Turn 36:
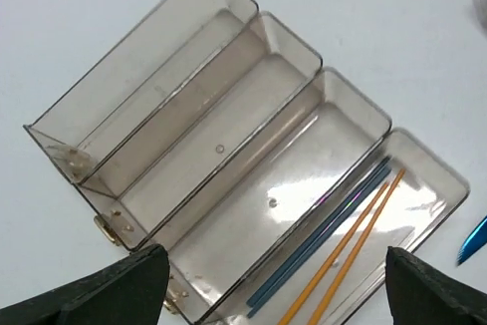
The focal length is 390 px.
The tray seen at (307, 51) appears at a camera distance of 0.336 m.
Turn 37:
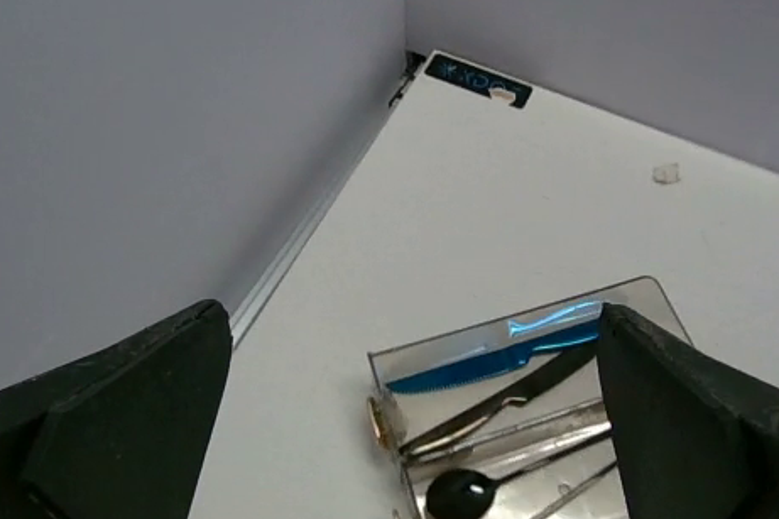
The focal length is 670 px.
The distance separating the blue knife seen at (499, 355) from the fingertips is 0.386 m.
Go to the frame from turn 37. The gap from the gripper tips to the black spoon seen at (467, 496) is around 0.351 m.
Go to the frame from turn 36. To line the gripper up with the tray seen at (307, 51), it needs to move 0.019 m right.
